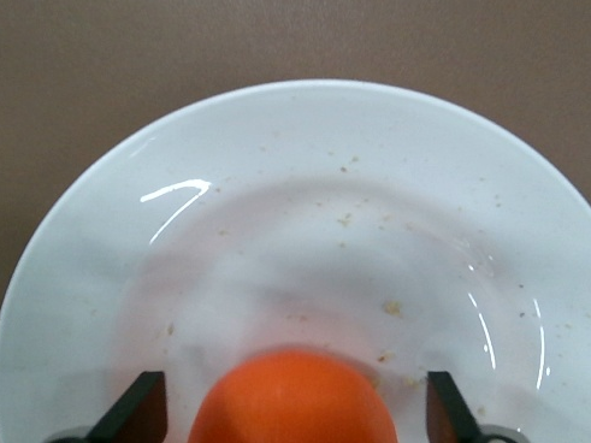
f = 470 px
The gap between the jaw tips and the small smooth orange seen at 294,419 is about 24 millimetres.
